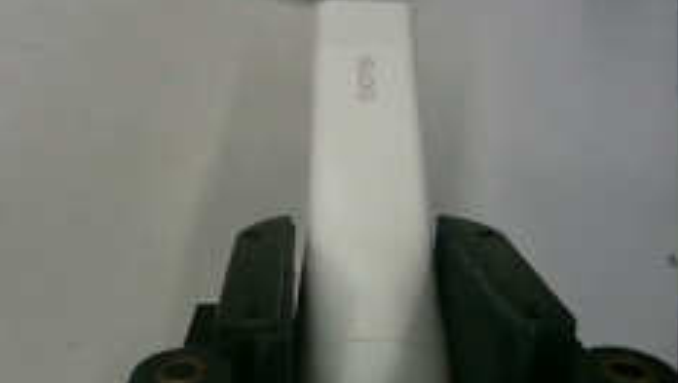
Input: Let me know the depth of the stick located at (366,168). (in cm)
Output: 8.8 cm
Input: How far does the point at (77,24) lie from the point of view of this shot in cm?
Output: 19.0 cm
Input: Say how much deeper the point at (92,252) sits than the point at (244,270). (in cm)
Output: 8.4 cm
Input: Camera-to-point at (527,290) range in cm?
Output: 6.9 cm
